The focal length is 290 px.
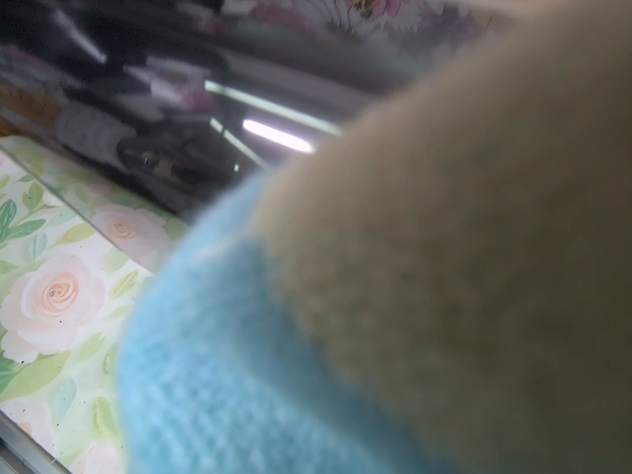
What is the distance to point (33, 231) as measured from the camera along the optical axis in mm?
365

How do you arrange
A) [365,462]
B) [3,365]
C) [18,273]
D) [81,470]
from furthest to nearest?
[18,273]
[3,365]
[81,470]
[365,462]

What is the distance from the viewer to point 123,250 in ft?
1.129

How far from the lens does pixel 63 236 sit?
359 millimetres

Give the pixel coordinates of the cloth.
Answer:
[232,364]

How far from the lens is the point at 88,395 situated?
0.876ft

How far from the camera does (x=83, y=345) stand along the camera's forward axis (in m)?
0.290

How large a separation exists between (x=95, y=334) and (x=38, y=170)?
262mm

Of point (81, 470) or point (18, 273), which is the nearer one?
point (81, 470)

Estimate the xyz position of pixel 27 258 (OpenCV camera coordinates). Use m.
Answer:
(-0.331, 0.023, 0.346)

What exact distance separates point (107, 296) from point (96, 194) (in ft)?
0.473

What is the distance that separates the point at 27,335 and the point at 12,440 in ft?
0.295

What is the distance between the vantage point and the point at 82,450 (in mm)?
246

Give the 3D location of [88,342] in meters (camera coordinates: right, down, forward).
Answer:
(-0.226, 0.098, 0.292)

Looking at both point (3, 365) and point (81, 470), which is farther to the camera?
point (3, 365)

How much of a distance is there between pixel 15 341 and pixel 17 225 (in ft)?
0.484

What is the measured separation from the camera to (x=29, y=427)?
0.846 ft

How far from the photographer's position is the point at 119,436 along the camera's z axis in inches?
9.79
